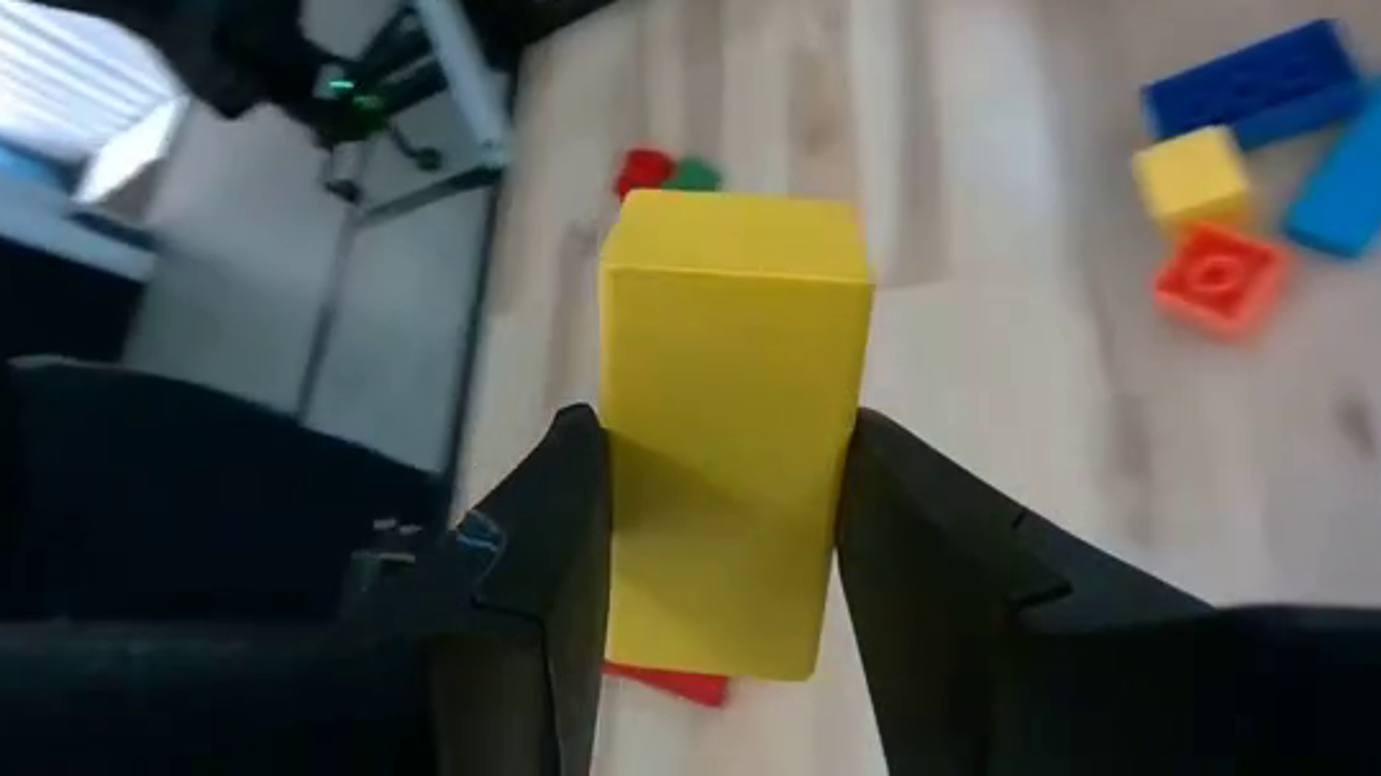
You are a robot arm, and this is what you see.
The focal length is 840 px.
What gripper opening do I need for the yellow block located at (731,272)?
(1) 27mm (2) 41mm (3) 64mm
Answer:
1
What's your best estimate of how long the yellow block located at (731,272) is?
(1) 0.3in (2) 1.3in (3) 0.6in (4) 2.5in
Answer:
4
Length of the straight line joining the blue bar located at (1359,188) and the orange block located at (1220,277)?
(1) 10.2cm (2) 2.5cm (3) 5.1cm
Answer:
3
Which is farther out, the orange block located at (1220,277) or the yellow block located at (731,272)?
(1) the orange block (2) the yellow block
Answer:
1
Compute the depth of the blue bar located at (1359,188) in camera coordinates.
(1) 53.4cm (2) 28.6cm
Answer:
2
